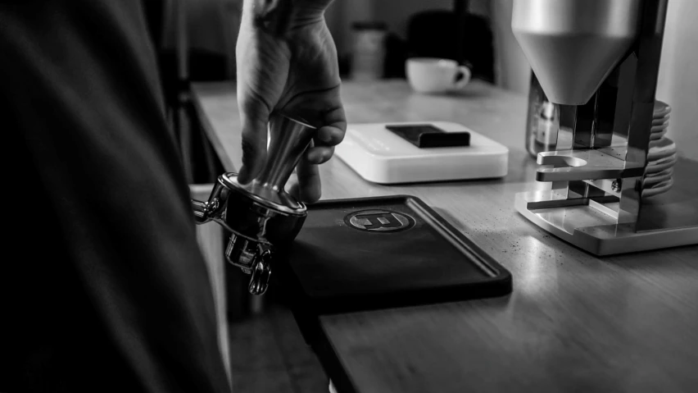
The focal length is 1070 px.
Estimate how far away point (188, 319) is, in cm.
70.6
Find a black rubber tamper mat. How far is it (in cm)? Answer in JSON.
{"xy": [385, 258], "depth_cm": 87.5}
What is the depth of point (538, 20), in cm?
91.1
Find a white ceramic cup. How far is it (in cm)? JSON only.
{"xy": [436, 75], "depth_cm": 179.8}
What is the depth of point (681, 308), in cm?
81.5
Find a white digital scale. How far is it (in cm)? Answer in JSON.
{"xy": [417, 161], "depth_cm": 113.8}
